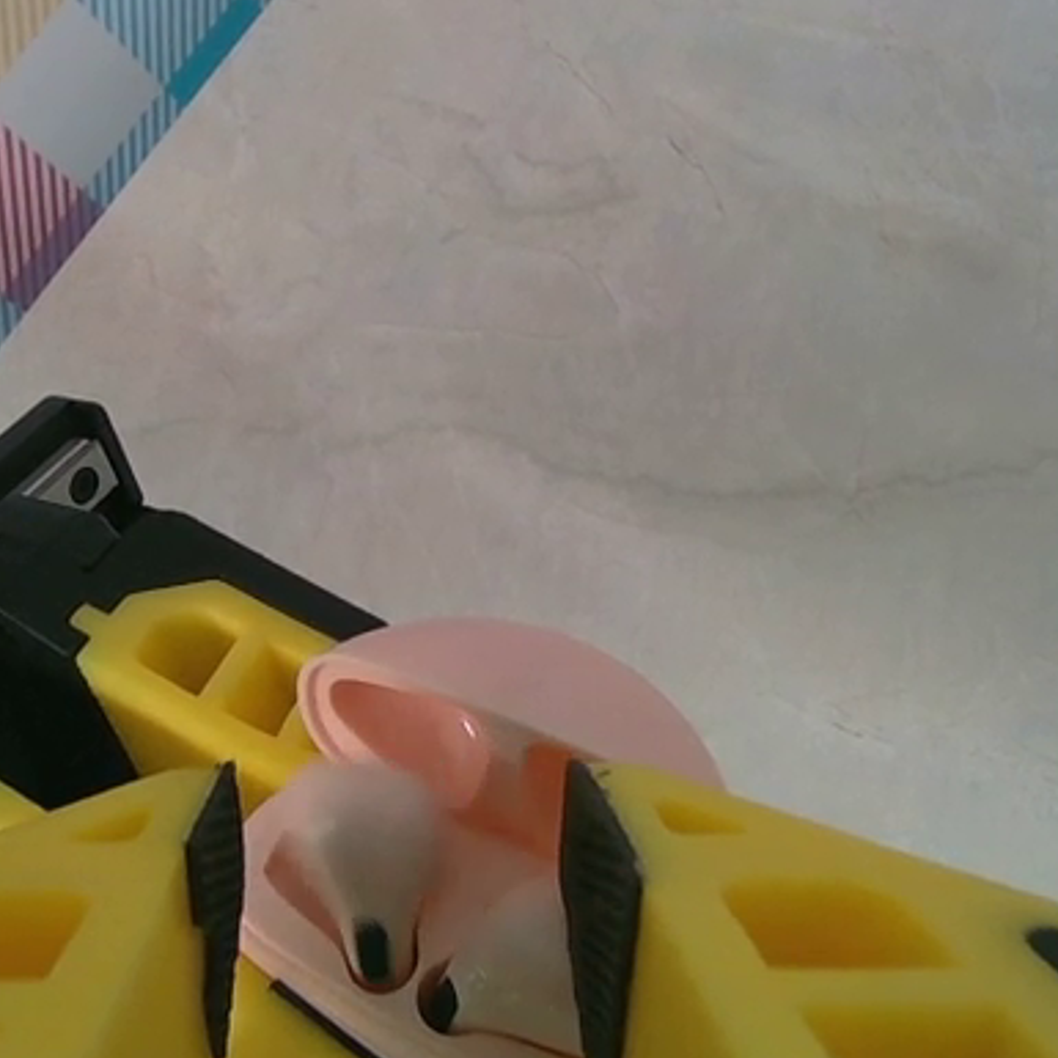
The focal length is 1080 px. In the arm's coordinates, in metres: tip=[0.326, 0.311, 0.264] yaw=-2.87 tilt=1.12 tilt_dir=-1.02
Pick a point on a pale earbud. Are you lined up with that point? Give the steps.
Pale earbud: pixel (509, 976)
Going straight down, the gripper lands at: (476, 855)
Error right in the picture ≈ 0.005 m
Error up in the picture ≈ -0.012 m
Picture right, in the arm's axes = (cos(yaw), sin(yaw)) = (cos(-2.87), sin(-2.87)) = (-0.963, -0.268)
Picture up, in the arm's axes = (-sin(yaw), cos(yaw)) = (0.268, -0.963)
Move = error right × picture right + error up × picture up = 0.005 × (-0.963, -0.268) + (-0.012) × (0.268, -0.963) = (-0.008, 0.010) m
Target = tip + move = (0.326, 0.311) + (-0.008, 0.010) = (0.318, 0.321) m
Length of the move = √((-0.008)² + 0.010²) = 0.013 m
Lined up (within 0.02 m)? 0.013 < 0.02, so yes
